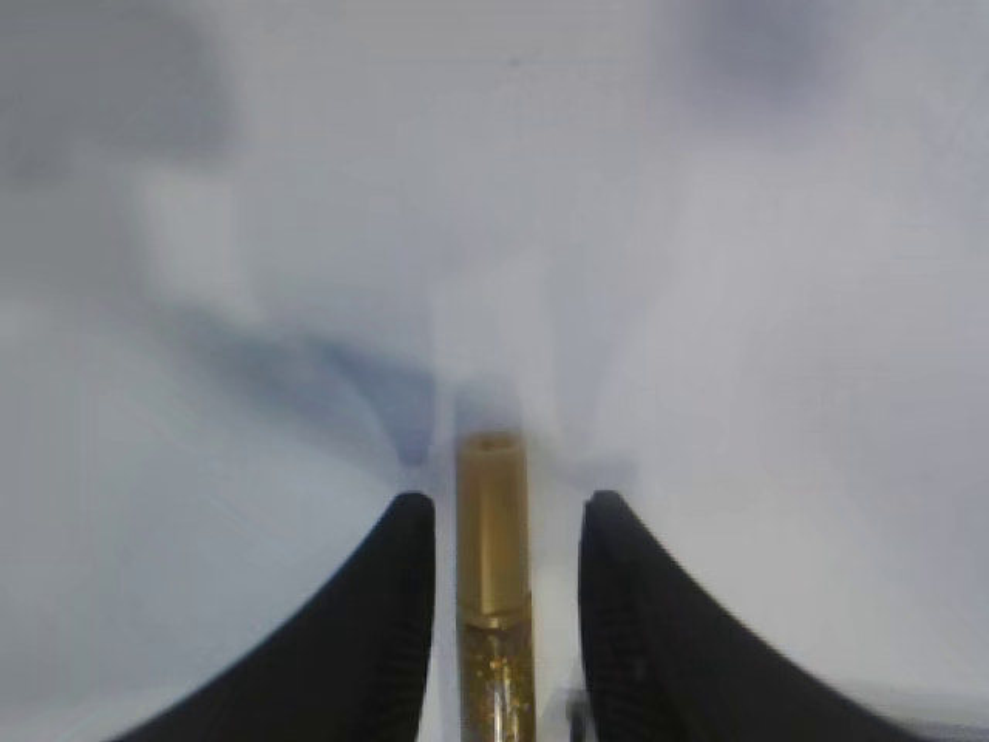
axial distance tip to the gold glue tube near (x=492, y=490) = 1.2cm
